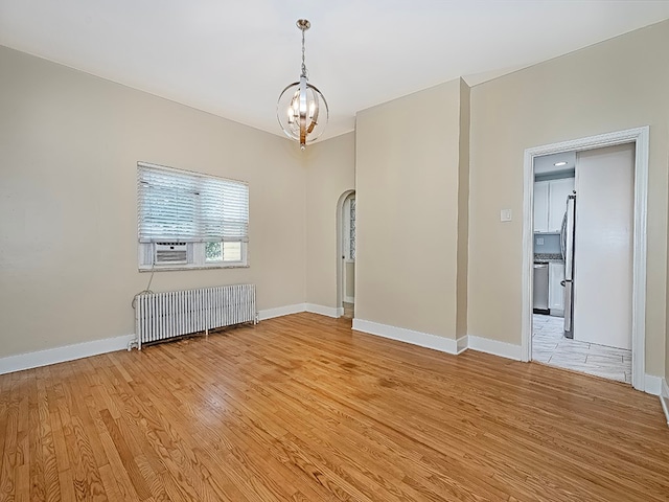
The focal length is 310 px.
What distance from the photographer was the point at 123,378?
9.89 feet

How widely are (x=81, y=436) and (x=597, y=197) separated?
5.64 metres

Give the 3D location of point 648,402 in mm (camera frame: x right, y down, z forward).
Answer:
(2593, 1247, 2559)

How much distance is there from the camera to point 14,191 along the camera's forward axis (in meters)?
3.14

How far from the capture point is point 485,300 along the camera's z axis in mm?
3781

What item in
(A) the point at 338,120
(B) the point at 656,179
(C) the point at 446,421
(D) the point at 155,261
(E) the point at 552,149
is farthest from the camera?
(A) the point at 338,120

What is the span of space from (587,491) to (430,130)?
11.8 ft

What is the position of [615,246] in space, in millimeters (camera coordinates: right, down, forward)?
(3404, -57, 3760)

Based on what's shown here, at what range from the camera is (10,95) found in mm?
3123

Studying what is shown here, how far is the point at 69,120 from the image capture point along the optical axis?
3434 mm

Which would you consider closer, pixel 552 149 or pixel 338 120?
pixel 552 149

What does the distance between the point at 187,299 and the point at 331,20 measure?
3691 millimetres

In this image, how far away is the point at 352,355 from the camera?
12.0 feet

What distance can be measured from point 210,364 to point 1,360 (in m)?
1.98

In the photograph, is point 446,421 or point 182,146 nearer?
point 446,421

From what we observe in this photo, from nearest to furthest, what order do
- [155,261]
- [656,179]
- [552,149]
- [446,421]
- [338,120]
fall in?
[446,421], [656,179], [552,149], [155,261], [338,120]

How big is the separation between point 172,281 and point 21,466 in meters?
2.65

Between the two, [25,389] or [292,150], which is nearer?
[25,389]

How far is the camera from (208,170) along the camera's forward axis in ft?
15.1

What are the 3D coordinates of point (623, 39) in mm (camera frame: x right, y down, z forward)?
(2672, -1957, 2865)

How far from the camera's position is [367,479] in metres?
1.71

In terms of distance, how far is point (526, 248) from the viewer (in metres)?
3.47

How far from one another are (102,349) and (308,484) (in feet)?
10.8
